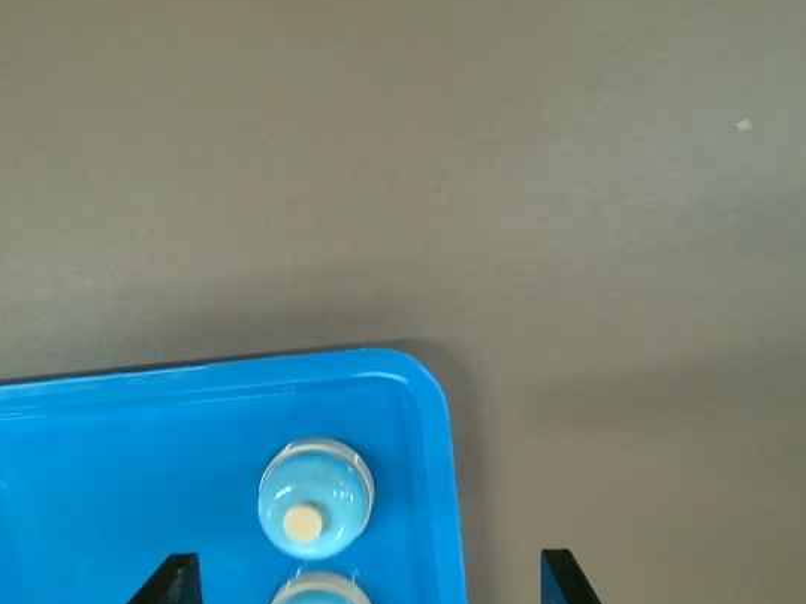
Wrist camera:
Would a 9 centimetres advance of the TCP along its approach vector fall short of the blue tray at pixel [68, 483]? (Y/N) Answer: Y
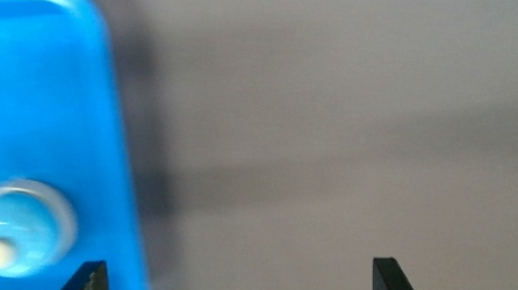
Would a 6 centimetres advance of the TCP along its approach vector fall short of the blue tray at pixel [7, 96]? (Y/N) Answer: Y
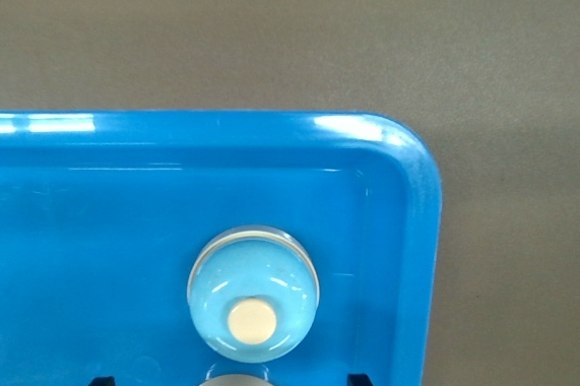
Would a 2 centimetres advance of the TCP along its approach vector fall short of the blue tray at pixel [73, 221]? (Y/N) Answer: Y
